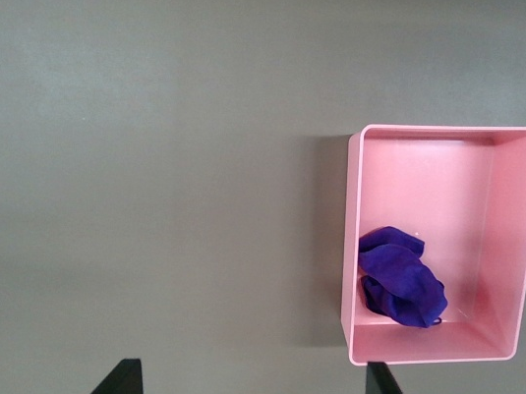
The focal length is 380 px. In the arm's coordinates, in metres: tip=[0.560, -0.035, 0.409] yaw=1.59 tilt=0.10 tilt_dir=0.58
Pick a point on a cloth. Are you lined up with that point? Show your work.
Cloth: pixel (400, 281)
Going straight down, the gripper lands at: (258, 216)
Offset right in the image ≈ 0.203 m
Offset up in the image ≈ -0.092 m
Image right, in the arm's axes = (cos(yaw), sin(yaw)) = (cos(1.59), sin(1.59)) = (-0.019, 1.000)
Image up, in the arm's axes = (-sin(yaw), cos(yaw)) = (-1.000, -0.019)
Move = offset right × image right + offset up × image up = 0.203 × (-0.019, 1.000) + (-0.092) × (-1.000, -0.019) = (0.088, 0.205) m
New position = tip + move = (0.560, -0.035) + (0.088, 0.205) = (0.648, 0.170) m
Length of the move = √(0.088² + 0.205²) = 0.223 m
Lined up (within 0.02 m)? 0.223 ≥ 0.02, so no
